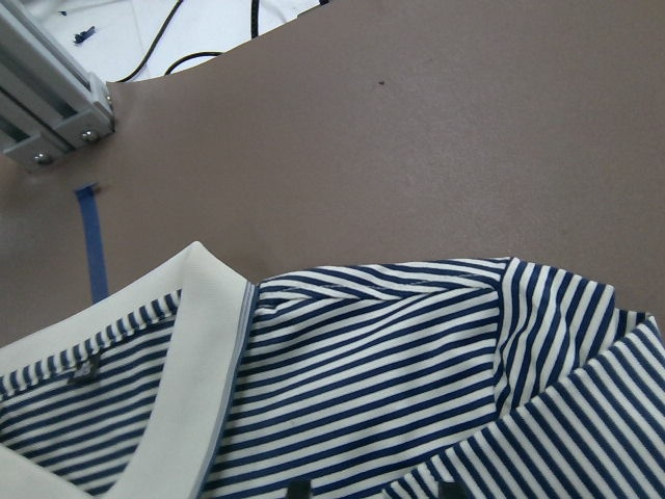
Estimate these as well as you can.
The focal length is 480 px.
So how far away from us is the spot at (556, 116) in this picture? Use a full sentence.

Along the camera's viewing axis, the spot at (556, 116) is 239 millimeters out.

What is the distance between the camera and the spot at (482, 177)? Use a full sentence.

The distance from the camera to the spot at (482, 177) is 236 millimeters.

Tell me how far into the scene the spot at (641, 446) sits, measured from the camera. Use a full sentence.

From where the picture was taken, the spot at (641, 446) is about 167 millimeters away.

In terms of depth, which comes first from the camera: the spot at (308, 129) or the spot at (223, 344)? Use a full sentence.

Of the spot at (308, 129) and the spot at (223, 344), the one in front from the camera's view is the spot at (223, 344).

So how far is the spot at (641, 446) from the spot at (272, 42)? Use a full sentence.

The estimated distance from the spot at (272, 42) to the spot at (641, 446) is 285 millimeters.

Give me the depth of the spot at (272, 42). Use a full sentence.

Seen from the camera, the spot at (272, 42) lies at a depth of 307 millimeters.

